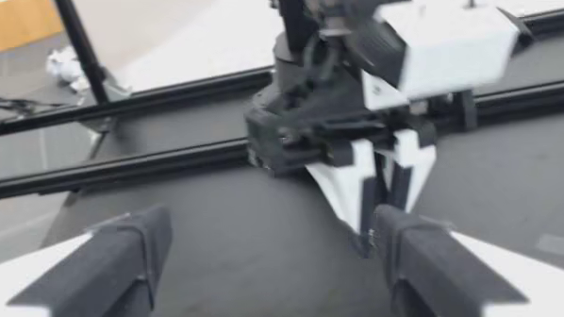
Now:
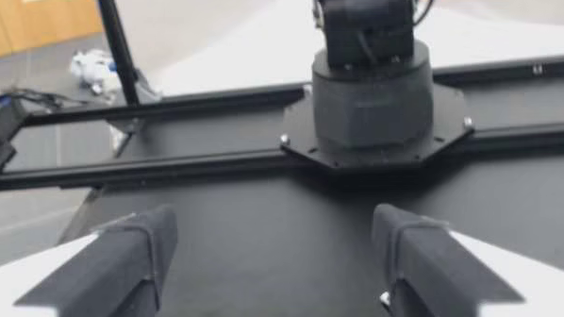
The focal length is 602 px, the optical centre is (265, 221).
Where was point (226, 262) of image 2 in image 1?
[205, 254]
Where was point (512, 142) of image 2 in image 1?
[479, 108]
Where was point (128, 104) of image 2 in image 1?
[98, 103]
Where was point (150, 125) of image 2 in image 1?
[123, 123]
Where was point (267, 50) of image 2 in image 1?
[232, 36]
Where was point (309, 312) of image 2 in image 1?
[288, 296]
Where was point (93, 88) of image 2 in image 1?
[72, 85]
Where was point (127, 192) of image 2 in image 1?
[104, 193]
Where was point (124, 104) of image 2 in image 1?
[95, 103]
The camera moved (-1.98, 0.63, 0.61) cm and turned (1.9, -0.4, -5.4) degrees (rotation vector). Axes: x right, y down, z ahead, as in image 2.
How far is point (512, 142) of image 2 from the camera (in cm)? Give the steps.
Same point in image 1: (479, 108)
Lens distortion: small
Without the rotation = (479, 108) rotated by (-1.9, 0.4, 5.4) degrees = (491, 149)
Disparity in x = 491 - 512 = -21 px
Pixels from centre = 491 - 265 = 226 px
Depth = (focal length · move right - pixels from centre · move ahead) / disparity = (602 · (-1.98) - 226 · 0.61) / (-21) = (-1191.96 - 137.86) / (-21) = -1329.82 / (-21) = 63.3 cm
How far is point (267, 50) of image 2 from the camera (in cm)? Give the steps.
Same point in image 1: (232, 36)
Lens distortion: small
Without the rotation = (232, 36) rotated by (-1.9, 0.4, 5.4) degrees = (253, 56)
Disparity in x = 253 - 267 = -14 px
Pixels from centre = 253 - 265 = -12 px
Depth = (focal length · move right - pixels from centre · move ahead) / disparity = (602 · (-1.98) - (-12) · 0.61) / (-14) = (-1191.96 - (-7.32)) / (-14) = -1184.64 / (-14) = 84.6 cm
